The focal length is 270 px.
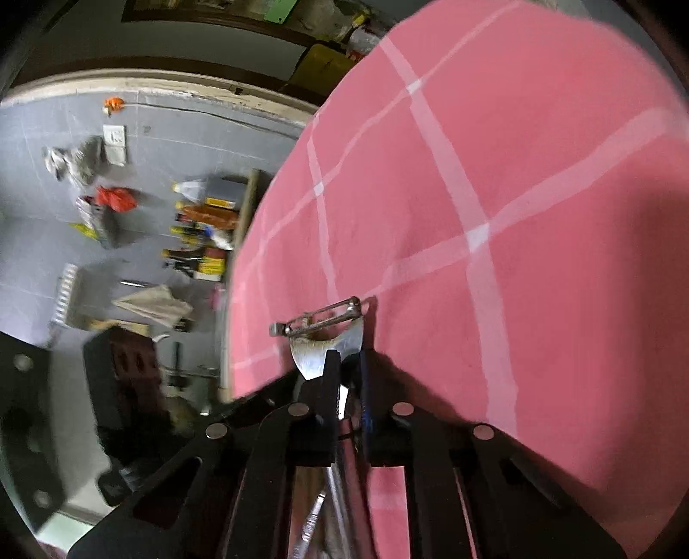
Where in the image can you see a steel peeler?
(325, 333)

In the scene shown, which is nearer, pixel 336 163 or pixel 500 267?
pixel 500 267

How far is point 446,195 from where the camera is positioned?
80mm

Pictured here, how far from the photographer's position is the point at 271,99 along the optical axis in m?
0.535

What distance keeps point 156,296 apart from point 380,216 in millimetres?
1055

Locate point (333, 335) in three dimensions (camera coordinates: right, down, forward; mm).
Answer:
(-6, 23, 133)

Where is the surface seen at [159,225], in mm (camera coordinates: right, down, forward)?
(-783, -277, 896)

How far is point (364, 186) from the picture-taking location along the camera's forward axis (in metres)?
0.125

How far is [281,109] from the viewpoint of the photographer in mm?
549

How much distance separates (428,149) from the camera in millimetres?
88

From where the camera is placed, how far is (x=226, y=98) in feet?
1.581

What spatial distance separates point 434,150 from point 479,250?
0.045 m

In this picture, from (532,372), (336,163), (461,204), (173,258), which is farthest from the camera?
(173,258)

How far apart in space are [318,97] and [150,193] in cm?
66.8

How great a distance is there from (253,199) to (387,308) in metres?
0.713

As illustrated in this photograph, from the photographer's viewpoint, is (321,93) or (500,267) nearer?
(500,267)

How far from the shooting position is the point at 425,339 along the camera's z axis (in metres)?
0.083

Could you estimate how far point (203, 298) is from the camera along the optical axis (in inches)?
39.58
